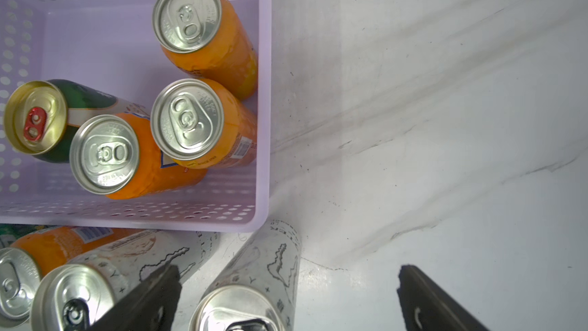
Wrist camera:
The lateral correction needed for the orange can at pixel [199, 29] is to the left.
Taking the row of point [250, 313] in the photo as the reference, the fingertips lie above it.
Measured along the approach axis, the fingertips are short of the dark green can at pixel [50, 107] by 10.4 cm.
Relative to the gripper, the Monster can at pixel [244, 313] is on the left.
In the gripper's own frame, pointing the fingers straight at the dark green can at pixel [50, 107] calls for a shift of 18.4 cm left and 3.6 cm up.
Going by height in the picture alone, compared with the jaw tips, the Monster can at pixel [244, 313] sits lower.
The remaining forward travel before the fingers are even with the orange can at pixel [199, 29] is 12.1 cm.
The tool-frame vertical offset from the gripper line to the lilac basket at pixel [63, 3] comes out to 11.2 cm up.
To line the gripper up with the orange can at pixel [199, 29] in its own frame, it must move 8.5 cm up.
